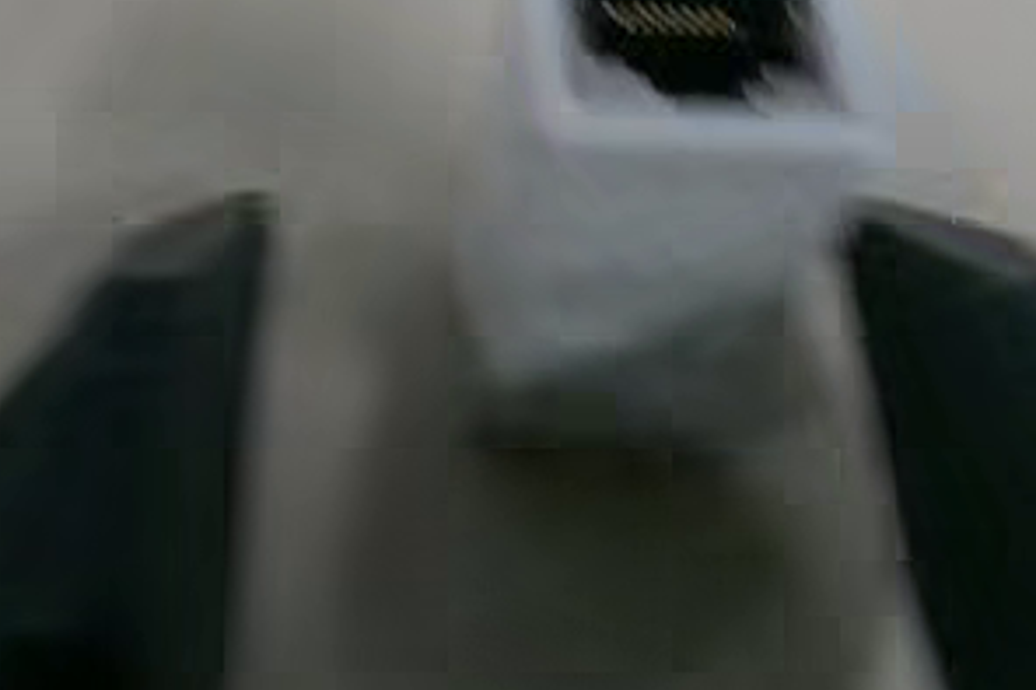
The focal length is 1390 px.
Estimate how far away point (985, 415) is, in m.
0.083
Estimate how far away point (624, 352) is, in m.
0.095
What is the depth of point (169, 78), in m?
0.108
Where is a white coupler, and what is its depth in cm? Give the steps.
Pixel: (673, 173)
Opposite edges: (482, 142), (835, 231)
Size in the image = √((835 - 482)² + (231 - 142)²) = 364 px
Physical size ≈ 2.4 cm
Depth = focal length · physical size / size in the image = 1390 · 2.4 / 364 = 9.2 cm
